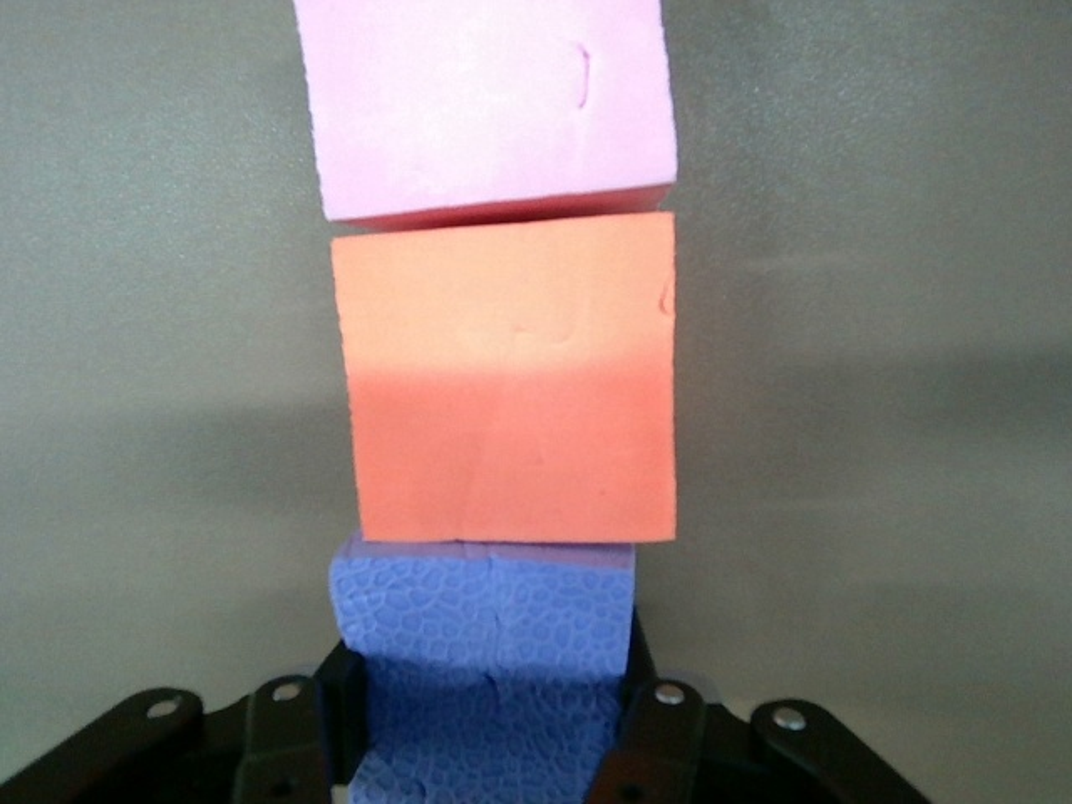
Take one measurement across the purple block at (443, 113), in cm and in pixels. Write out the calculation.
Real size: about 6.2 cm
Edge pixels: (312, 113), (672, 113)
Size in pixels = 672 - 312 = 360 px
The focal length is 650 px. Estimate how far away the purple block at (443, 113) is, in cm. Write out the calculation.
Depth = focal length * real size / size in pixels = 650 * 6.2 / 360 = 11.2 cm
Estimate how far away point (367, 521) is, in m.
0.124
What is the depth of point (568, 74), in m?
0.109
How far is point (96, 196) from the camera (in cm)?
17.9
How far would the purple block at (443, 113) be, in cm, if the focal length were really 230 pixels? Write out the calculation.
Depth = focal length * real size / size in pixels = 230 * 6.2 / 360 = 4.0 cm
